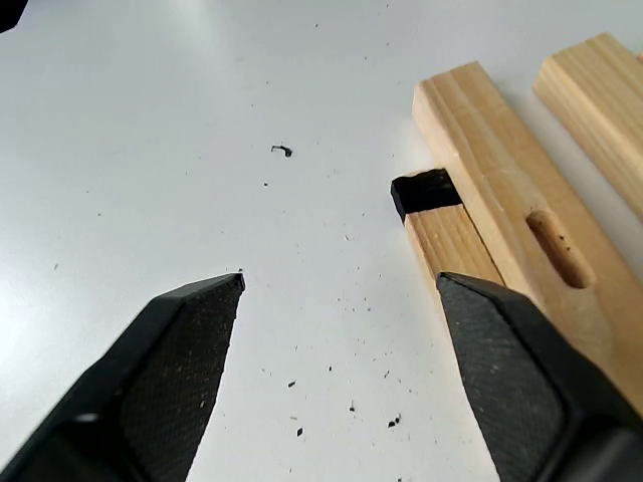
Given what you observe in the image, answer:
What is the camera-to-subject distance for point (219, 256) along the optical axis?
15.7cm

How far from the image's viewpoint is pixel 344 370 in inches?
4.81

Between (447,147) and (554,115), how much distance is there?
0.070 m

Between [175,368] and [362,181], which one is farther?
[362,181]

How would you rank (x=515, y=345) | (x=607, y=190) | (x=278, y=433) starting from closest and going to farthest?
(x=515, y=345) → (x=278, y=433) → (x=607, y=190)

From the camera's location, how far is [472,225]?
142 millimetres

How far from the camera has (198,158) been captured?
0.196 metres

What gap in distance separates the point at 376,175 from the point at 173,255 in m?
0.117

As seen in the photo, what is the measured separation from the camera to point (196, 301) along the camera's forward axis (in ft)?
0.235

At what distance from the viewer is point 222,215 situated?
0.558ft

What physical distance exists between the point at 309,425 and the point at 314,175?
0.127 m

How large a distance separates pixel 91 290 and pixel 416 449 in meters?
0.168

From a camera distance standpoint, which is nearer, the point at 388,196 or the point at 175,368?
the point at 175,368

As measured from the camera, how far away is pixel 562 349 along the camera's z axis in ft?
0.186

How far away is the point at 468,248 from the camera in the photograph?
0.137 m

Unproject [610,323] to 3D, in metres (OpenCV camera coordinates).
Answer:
(0.099, 0.022, 0.108)

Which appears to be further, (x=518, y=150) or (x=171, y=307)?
(x=518, y=150)

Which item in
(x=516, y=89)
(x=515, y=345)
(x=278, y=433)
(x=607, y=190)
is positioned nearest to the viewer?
(x=515, y=345)

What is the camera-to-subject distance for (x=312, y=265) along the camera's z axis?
0.147m

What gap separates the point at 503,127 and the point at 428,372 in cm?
12.6

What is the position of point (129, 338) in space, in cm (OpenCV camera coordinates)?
(-4.0, 1.5, 6.0)

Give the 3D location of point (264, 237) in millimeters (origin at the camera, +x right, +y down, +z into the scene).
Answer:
(-35, -12, 159)
